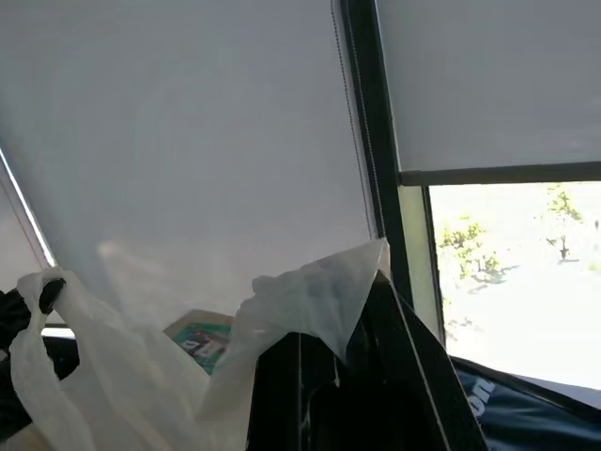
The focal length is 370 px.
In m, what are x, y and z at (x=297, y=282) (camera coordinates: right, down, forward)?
(0.000, 0.012, 0.080)

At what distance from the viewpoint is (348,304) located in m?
0.07

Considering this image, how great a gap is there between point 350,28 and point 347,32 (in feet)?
0.03

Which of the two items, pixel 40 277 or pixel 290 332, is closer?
pixel 290 332

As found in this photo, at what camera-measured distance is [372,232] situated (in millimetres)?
745

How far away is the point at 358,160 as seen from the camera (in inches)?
27.53

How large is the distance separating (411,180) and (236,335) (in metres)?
0.67

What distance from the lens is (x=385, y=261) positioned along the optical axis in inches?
3.34

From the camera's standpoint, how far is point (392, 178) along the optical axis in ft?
2.28

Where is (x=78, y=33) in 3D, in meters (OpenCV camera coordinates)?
(-0.510, -0.451, 0.861)

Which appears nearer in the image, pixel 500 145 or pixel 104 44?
pixel 500 145

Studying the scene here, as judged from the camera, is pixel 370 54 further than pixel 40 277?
Yes

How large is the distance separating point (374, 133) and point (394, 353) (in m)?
0.65

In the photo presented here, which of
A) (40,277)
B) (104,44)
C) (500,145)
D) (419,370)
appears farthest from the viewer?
(104,44)

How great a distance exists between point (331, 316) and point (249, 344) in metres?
0.02

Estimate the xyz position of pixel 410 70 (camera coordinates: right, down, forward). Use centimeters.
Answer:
(19.2, -25.7, 61.5)

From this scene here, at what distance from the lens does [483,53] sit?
1.814 ft

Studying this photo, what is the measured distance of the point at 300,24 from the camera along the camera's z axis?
0.64 metres

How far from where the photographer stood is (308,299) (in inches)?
2.96

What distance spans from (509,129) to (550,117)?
2.26 inches

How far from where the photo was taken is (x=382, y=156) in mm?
684

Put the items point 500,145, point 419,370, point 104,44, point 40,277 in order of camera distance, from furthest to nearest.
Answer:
point 104,44
point 500,145
point 40,277
point 419,370

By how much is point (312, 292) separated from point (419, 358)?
2.4 centimetres
